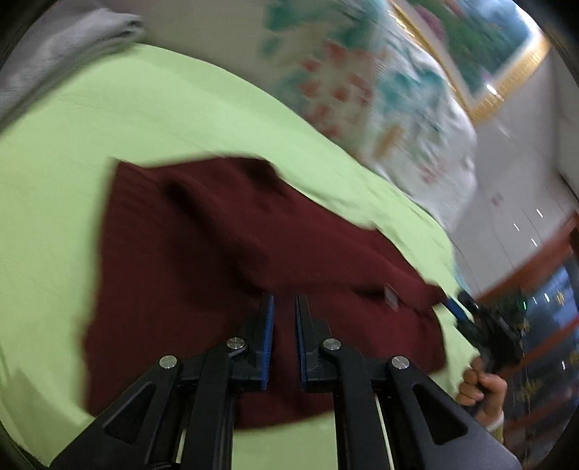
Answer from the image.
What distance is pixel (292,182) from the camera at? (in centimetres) 31.1
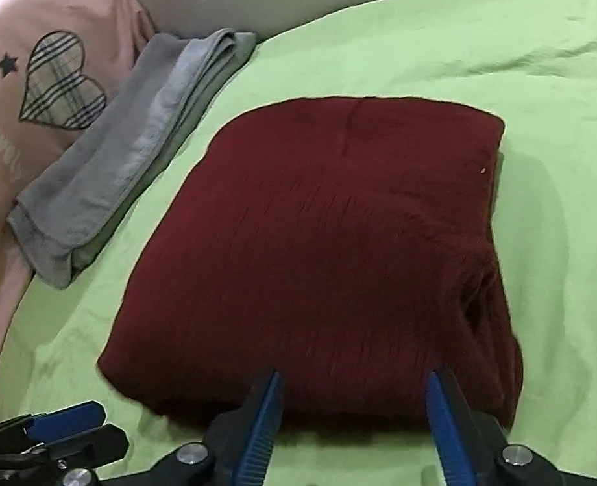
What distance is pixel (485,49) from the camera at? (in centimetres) 33.4
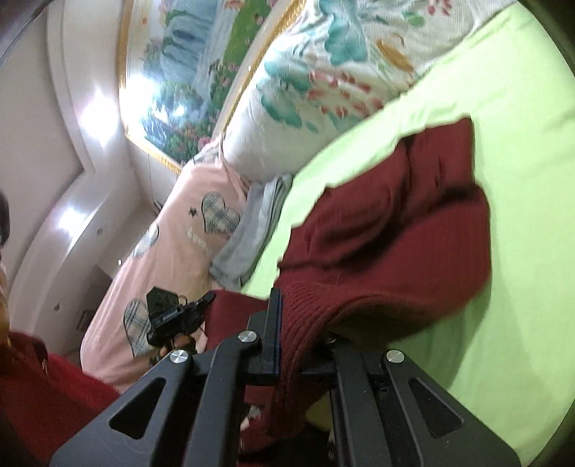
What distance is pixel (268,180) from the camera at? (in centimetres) 98.0
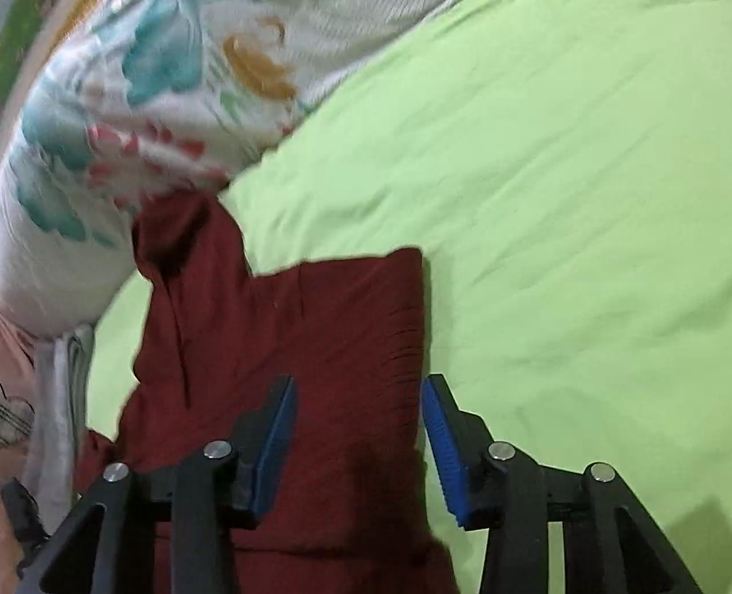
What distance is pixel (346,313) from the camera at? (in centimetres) 22.5
